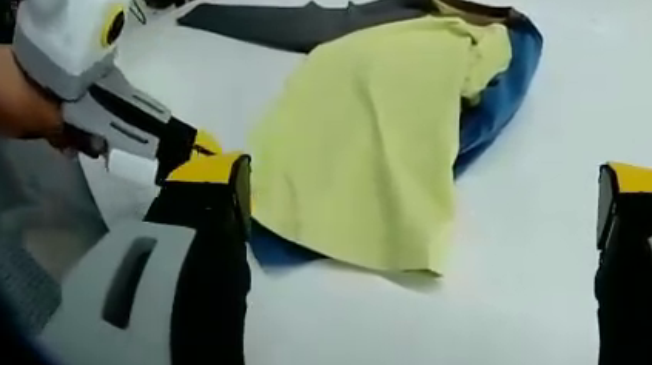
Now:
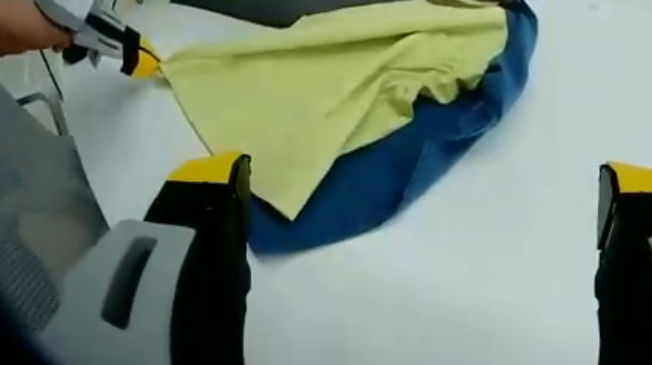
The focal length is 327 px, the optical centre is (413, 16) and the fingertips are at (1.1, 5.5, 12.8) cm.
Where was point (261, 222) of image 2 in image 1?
[266, 237]
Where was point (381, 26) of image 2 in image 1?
[389, 48]
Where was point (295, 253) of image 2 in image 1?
[298, 264]
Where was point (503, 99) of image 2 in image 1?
[499, 111]
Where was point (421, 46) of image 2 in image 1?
[426, 66]
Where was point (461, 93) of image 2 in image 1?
[464, 110]
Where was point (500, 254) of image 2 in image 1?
[502, 263]
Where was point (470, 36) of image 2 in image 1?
[475, 54]
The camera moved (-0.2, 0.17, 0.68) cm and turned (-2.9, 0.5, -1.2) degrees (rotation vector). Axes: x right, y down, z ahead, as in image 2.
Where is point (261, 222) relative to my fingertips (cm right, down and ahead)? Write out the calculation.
Match in image 1: (266, 237)
Lens distortion: too large to triangulate
Depth by eye ~ 17.1 cm
Right of the camera ~ -10.3 cm
Down from the camera ~ 14.0 cm
From the fingertips = (right, down, depth) - fingertips = (-10.3, 14.0, 17.1) - (1.1, 5.5, 12.8) = (-11.4, 8.5, 4.3) cm
Is that point where the fingertips would close? no
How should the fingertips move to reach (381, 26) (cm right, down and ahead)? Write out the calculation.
Match in image 1: (389, 48)
Lens distortion: small
Without the rotation = (389, 48) rotated by (2.9, -0.5, 1.2) degrees = (386, 31)
Parallax in x = 386 - 381 = 5 px, too small to triangulate
Depth by eye ~ 38.9 cm
Right of the camera = (x - centre x) * depth / focal length = (381 - 413) * 38.9 / 327 = -3.8 cm
Down from the camera = (y - centre y) * depth / focal length = (26 - 16) * 38.9 / 327 = 1.2 cm
From the fingertips = (right, down, depth) - fingertips = (-3.8, 1.2, 38.9) - (1.1, 5.5, 12.8) = (-4.9, -4.3, 26.1) cm
Is that point where the fingertips would close? no
